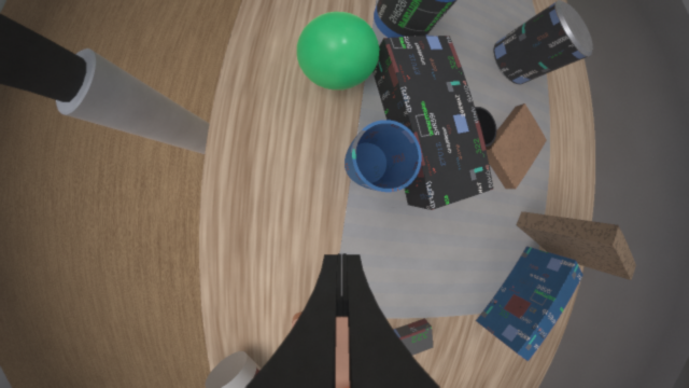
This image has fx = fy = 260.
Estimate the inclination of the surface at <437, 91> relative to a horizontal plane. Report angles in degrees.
0 deg
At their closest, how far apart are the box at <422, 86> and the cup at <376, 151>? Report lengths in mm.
7 millimetres
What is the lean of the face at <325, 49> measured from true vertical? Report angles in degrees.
55 deg
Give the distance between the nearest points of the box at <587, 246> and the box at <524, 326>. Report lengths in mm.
13 millimetres
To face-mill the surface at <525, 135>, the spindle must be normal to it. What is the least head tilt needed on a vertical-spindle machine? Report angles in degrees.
0 deg
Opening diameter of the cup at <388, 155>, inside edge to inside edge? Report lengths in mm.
45 millimetres
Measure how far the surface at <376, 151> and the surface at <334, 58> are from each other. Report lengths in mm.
95 millimetres
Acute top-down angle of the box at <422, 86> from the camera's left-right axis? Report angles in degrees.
76 deg
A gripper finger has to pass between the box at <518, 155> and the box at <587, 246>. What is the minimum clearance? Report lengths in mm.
42 millimetres
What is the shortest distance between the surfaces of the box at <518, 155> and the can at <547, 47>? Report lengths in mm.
31 millimetres
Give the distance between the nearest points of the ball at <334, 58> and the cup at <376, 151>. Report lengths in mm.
42 millimetres
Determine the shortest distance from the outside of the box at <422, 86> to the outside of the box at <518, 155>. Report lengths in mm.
34 millimetres
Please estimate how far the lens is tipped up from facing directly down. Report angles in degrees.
8 deg
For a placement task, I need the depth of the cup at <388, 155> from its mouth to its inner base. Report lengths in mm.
64 millimetres
